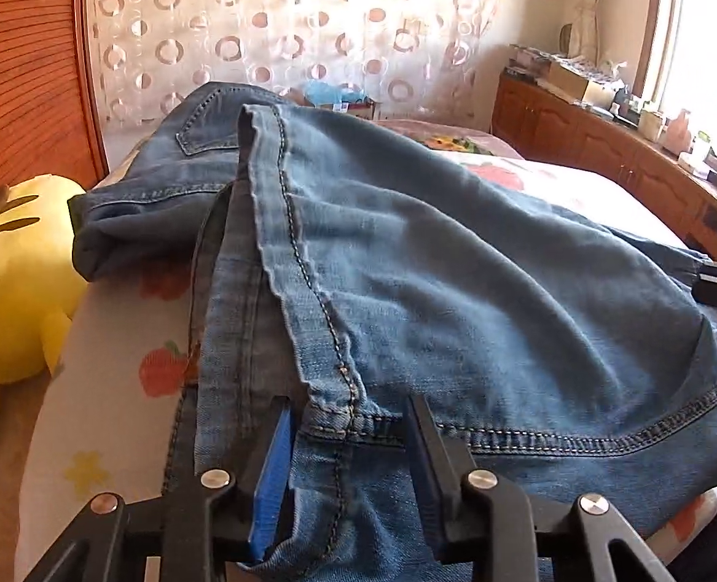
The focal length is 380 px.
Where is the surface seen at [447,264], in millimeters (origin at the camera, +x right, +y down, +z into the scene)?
(37, -11, 157)

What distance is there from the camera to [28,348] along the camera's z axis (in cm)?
32.1

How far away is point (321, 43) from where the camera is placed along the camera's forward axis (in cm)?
169.7

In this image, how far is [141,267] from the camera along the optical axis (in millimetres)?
239

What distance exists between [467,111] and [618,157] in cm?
104.2

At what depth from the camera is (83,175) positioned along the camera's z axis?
87.2cm

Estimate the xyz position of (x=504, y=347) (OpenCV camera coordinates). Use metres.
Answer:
(0.056, 0.021, 0.137)

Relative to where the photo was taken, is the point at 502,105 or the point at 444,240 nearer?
the point at 444,240

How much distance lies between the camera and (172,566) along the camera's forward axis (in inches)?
1.74

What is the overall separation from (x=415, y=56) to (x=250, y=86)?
6.099ft

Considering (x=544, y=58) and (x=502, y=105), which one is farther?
(x=502, y=105)

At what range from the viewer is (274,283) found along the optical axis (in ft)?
0.40

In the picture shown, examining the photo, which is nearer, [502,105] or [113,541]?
[113,541]

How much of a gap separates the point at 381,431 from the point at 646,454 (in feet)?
0.40

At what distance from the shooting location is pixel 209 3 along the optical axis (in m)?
1.40

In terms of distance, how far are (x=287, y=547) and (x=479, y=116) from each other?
2.47 meters

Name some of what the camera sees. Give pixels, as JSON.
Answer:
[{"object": "yellow plush toy", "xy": [8, 285]}]

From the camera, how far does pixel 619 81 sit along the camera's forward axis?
4.593 ft
